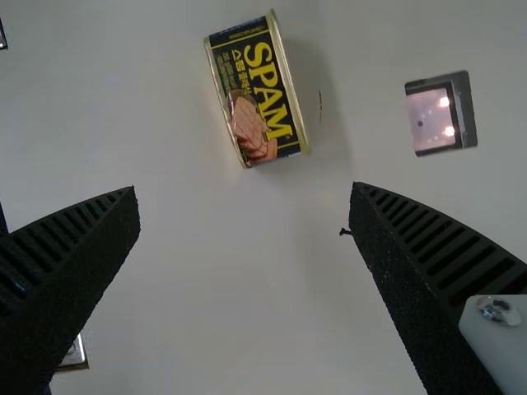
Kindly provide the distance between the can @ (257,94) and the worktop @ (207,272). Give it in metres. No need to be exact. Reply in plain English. The straight-line distance between the can @ (257,94) and the worktop @ (207,272) is 0.16 m.
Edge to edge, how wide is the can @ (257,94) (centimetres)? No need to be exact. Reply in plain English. In reality, the can @ (257,94) is 5 cm wide.
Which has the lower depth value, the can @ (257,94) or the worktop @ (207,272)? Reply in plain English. Of the can @ (257,94) and the worktop @ (207,272), the lower depth value goes to the can.
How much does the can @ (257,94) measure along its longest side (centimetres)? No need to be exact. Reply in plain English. End to end, the can @ (257,94) spans about 9 cm.
